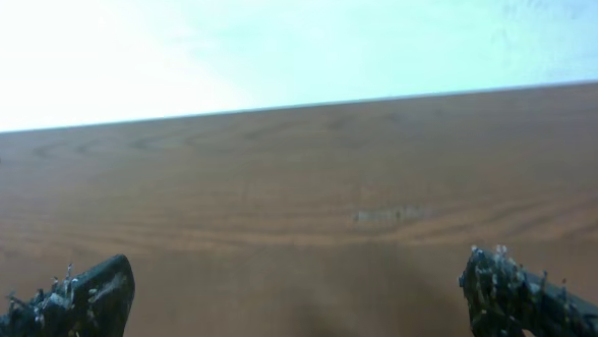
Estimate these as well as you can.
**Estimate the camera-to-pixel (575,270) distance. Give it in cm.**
From the lens, pixel (575,270) is about 27.1 centimeters away.

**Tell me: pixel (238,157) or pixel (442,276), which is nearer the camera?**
From the camera's viewpoint, the closer of pixel (238,157) and pixel (442,276) is pixel (442,276).

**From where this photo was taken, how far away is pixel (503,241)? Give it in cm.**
Measured from the camera, pixel (503,241) is 30.3 centimeters away.

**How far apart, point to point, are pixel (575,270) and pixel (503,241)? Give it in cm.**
The distance from pixel (575,270) to pixel (503,241) is 5.2 centimeters.

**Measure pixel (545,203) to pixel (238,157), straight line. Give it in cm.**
The direct distance between pixel (545,203) and pixel (238,157) works out to 37.2 centimeters.

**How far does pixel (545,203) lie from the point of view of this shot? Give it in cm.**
The camera is separated from pixel (545,203) by 33.9 centimeters.

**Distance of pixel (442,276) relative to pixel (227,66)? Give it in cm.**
The segment joining pixel (227,66) and pixel (442,276) has a length of 47.2 centimeters.

